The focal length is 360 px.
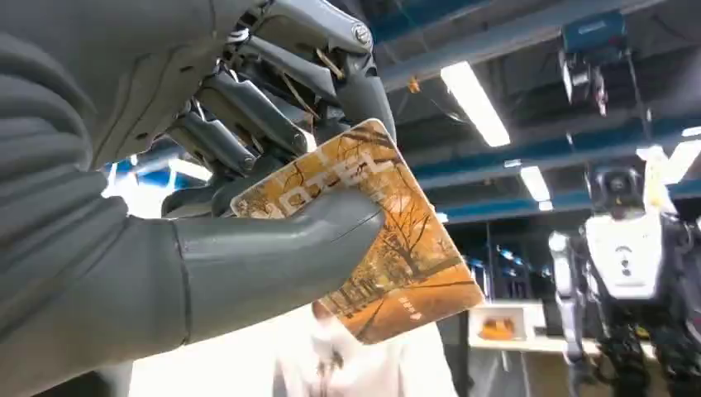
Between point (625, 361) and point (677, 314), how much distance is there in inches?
10.93

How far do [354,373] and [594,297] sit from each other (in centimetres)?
135.0

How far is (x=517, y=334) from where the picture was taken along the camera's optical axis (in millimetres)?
2400

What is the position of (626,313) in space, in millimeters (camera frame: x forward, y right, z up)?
(1532, 1187, -485)

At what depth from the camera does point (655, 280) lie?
1414 mm

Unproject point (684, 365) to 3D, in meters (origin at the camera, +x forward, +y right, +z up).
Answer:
(1.396, 1.302, -0.644)

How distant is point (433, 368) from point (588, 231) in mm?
1233

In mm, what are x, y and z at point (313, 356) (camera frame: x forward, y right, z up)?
(860, -87, -372)

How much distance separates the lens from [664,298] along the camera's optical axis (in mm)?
1462

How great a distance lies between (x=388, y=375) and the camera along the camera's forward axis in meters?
0.761

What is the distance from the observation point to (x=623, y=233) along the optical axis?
148.2 cm

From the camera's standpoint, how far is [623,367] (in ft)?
5.062

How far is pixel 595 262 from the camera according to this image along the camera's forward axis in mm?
1519

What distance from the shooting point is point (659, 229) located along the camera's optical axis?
1.430m

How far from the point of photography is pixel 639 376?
1.500 m
